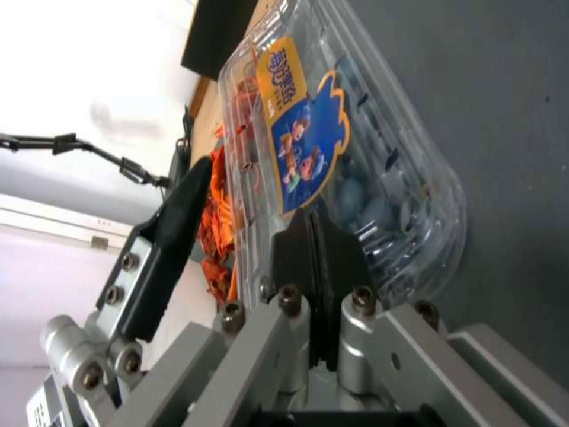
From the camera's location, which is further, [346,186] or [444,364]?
[346,186]

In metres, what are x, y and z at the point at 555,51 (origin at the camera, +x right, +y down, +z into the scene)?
(0.098, -0.045, 0.105)

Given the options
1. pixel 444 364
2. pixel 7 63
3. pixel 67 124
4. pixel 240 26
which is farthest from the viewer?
pixel 67 124

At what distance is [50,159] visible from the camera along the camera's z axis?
32.77 inches

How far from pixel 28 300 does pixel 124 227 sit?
0.977ft

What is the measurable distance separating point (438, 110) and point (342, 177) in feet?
0.175

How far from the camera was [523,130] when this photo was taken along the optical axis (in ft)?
0.357

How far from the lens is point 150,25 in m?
0.563

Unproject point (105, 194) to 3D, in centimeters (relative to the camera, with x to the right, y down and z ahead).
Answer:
(-62.5, -5.6, 97.1)

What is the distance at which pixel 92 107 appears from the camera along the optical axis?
0.730m

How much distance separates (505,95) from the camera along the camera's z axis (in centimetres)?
11.6

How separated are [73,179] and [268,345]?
1.077 meters

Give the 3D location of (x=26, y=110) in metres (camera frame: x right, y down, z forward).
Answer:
(-0.656, -0.200, 0.709)

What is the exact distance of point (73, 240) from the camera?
825 millimetres

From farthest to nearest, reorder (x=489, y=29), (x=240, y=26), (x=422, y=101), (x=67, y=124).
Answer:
(x=67, y=124), (x=240, y=26), (x=422, y=101), (x=489, y=29)

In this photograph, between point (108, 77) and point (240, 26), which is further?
point (108, 77)

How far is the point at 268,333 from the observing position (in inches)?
2.97

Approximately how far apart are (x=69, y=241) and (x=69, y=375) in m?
0.844

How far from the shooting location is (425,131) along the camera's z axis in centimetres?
14.3

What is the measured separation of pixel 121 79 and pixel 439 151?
75.6cm

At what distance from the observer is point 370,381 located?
8.8 centimetres

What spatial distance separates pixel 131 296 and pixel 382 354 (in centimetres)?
16.1

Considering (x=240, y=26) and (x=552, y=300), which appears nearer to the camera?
(x=552, y=300)
